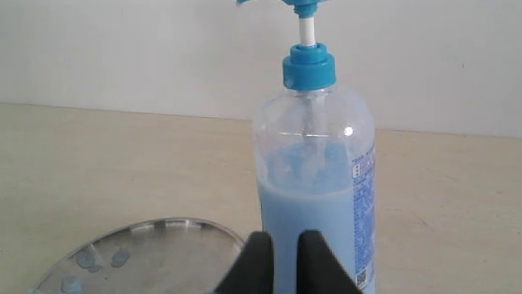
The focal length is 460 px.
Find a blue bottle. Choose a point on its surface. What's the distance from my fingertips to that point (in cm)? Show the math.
Where the fingertips would meet: pixel (288, 264), depth ~ 12.0 cm
Blue bottle: pixel (313, 131), depth ~ 29.4 cm
Ahead = object depth - fingertip depth = 29.4 - 12.0 = 17.4 cm
Right of the fingertips ~ 1.5 cm
Down from the fingertips ~ -3.9 cm
Distance = sqrt(ahead**2 + right**2 + down**2) = sqrt(17.4**2 + 1.5**2 + (-3.9)**2) = 17.9 cm
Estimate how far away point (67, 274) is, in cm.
43.4
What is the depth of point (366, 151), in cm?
30.4
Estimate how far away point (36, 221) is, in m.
0.541
